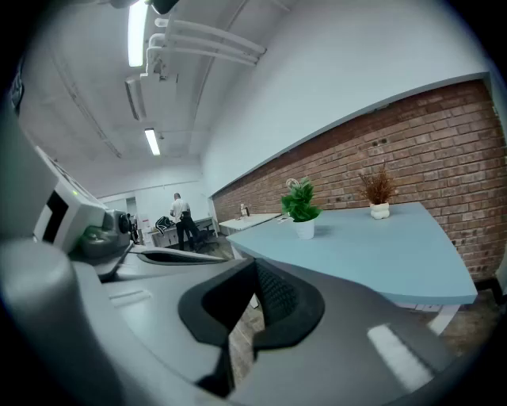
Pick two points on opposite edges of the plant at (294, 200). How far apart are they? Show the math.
Physical size: about 14.8 cm
Edge pixels: (282, 205), (312, 195)
Apparent size = sqrt((312 - 282)^2 + (205 - 195)^2) = 32 px
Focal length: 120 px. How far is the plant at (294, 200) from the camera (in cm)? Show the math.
Distance from the camera = focal length * physical size / apparent size = 120 * 14.8 / 32 = 55.5 cm
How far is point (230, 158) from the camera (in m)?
2.05
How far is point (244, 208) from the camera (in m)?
1.38
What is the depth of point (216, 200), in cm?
360.2
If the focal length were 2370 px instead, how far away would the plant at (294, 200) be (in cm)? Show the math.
Distance from the camera = focal length * physical size / apparent size = 2370 * 14.8 / 32 = 1096.1 cm
